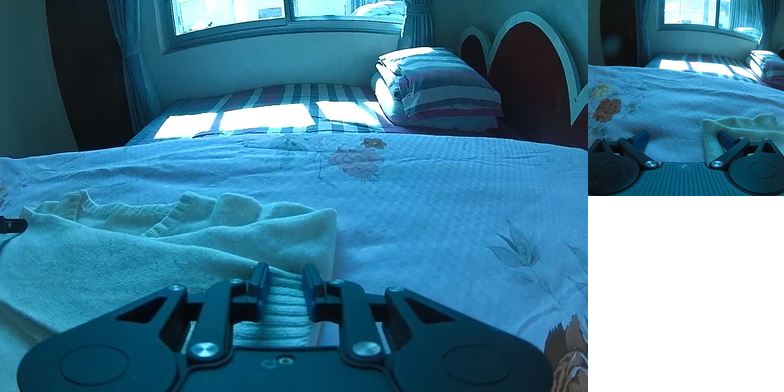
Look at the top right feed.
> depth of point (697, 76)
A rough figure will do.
281 millimetres
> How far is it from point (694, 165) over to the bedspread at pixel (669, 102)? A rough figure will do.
139 millimetres
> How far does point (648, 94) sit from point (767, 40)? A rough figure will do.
1912 millimetres
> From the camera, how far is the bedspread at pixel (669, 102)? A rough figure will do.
191 millimetres
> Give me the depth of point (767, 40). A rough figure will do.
1240 millimetres
